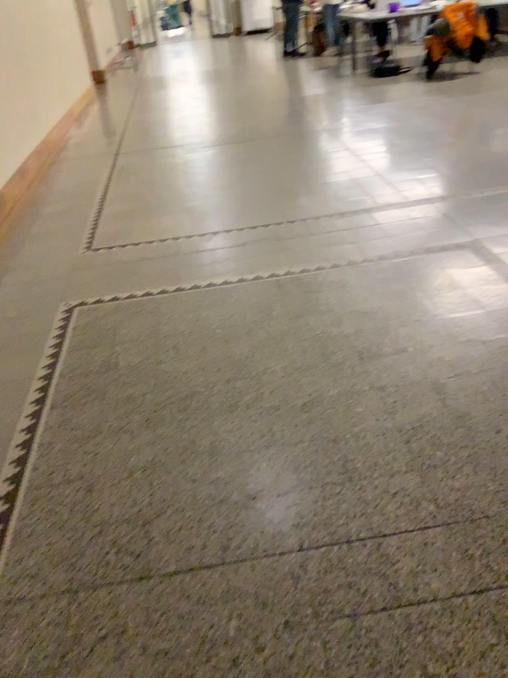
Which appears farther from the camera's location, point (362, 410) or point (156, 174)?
point (156, 174)

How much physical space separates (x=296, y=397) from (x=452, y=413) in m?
0.54

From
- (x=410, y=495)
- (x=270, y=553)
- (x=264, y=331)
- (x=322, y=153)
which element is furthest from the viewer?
(x=322, y=153)

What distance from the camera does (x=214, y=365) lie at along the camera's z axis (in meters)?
2.26

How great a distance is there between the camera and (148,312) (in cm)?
269

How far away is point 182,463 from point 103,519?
30 cm

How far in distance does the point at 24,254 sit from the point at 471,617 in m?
3.17

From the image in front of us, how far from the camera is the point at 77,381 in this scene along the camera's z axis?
2.26 m

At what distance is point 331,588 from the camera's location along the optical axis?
1383 millimetres

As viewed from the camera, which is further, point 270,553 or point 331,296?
point 331,296

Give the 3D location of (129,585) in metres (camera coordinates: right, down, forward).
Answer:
(-0.32, 0.65, 1.45)

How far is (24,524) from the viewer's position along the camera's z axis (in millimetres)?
1656

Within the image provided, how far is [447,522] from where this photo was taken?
1.51m

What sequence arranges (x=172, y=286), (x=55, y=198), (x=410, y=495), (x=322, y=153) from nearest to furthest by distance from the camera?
1. (x=410, y=495)
2. (x=172, y=286)
3. (x=55, y=198)
4. (x=322, y=153)

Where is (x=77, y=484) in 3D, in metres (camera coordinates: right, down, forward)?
(-0.56, 0.48, 1.77)

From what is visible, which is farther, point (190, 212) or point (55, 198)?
point (55, 198)

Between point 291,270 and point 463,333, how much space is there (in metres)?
0.99

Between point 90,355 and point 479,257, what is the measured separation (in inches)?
77.1

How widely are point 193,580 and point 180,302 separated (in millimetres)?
1543

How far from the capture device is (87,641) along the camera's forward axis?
4.36 feet

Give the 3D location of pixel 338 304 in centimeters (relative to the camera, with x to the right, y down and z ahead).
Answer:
(39, -12, 257)

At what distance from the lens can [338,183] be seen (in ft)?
13.4

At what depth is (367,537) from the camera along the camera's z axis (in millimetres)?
1497
